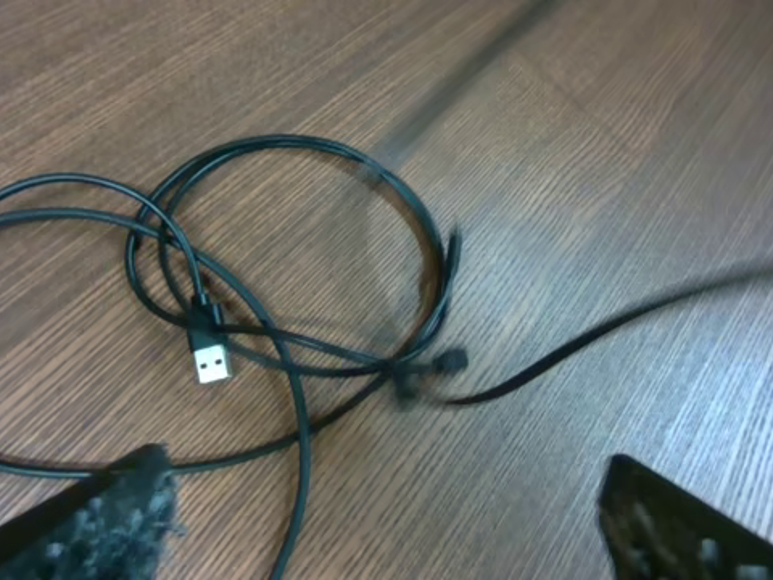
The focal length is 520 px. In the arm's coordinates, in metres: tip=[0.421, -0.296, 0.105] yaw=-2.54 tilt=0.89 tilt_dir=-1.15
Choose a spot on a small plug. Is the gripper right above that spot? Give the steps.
Small plug: pixel (208, 347)
Going straight down, the gripper lands at: (320, 499)
Error right in the image: about -0.048 m
Error up in the image: about 0.054 m
Image right, in the arm's axes = (cos(yaw), sin(yaw)) = (cos(-2.54), sin(-2.54)) = (-0.824, -0.566)
Image up, in the arm's axes = (-sin(yaw), cos(yaw)) = (0.566, -0.824)
Move = error right * image right + error up * image up = -0.048 * (-0.824, -0.566) + 0.054 * (0.566, -0.824) = (0.070, -0.017) m
Target = tip + move = (0.421, -0.296) + (0.070, -0.017) = (0.491, -0.313) m
Distance to move = sqrt(0.070^2 + (-0.017)^2) = 0.072 m
Lined up (within 0.02 m)? 0.072 >= 0.02, so no
